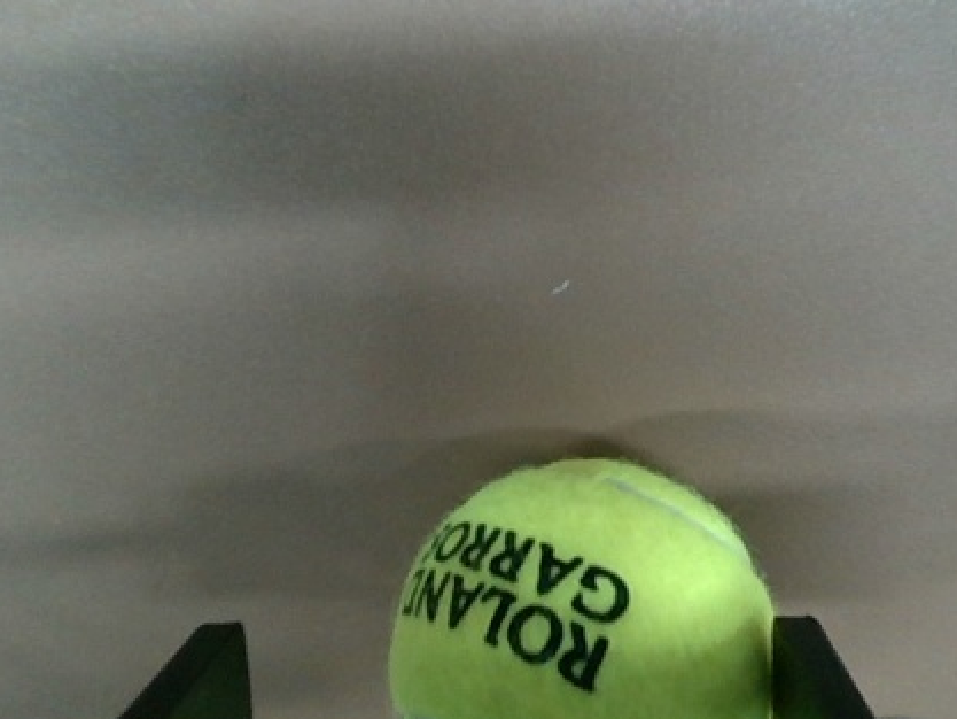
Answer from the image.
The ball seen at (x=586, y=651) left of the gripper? No.
